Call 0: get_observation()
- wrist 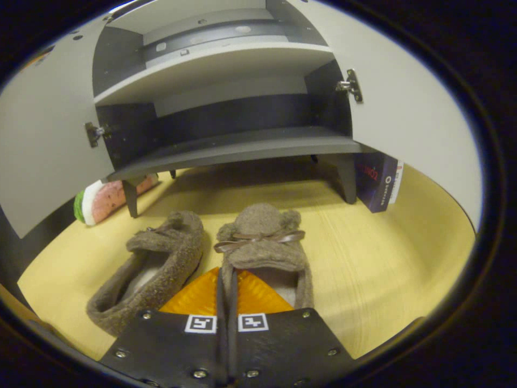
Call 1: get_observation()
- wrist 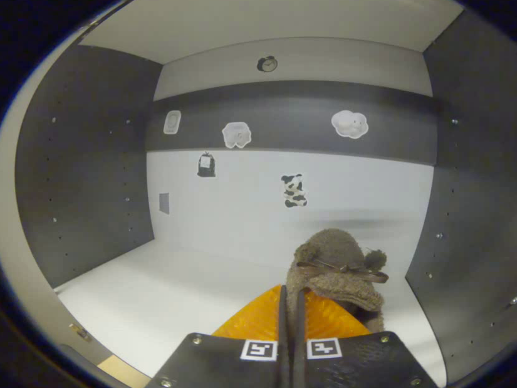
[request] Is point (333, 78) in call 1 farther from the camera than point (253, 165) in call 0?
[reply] No
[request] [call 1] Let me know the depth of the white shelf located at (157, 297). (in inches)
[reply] 8.6
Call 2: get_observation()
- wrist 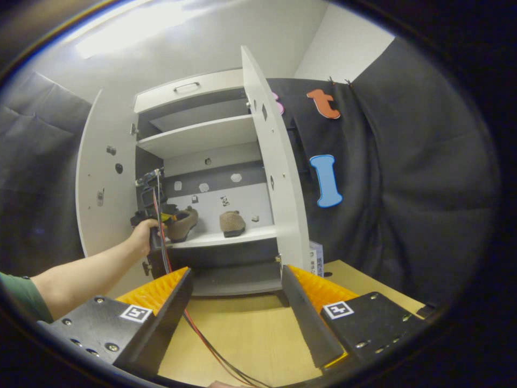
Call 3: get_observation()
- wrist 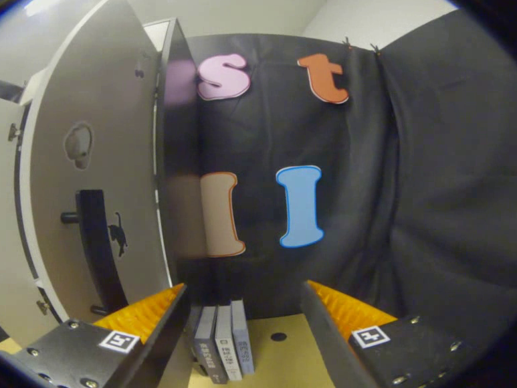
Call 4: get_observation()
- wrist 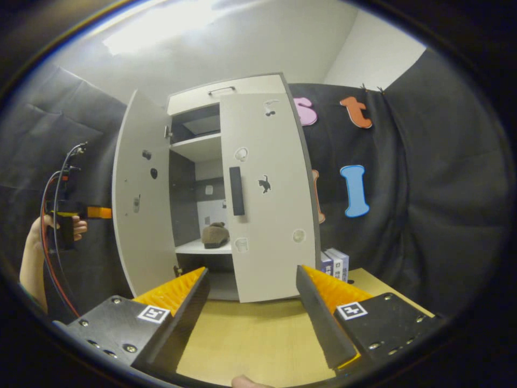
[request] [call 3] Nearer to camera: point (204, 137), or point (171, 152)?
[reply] point (171, 152)
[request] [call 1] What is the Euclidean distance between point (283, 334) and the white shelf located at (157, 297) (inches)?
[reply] 9.0
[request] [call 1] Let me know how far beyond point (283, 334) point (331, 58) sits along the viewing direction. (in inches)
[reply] 6.0
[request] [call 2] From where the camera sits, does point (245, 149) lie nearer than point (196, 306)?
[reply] No
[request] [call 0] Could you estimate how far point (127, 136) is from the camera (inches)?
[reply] 12.2
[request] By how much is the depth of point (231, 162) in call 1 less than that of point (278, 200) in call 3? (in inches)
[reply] 16.0
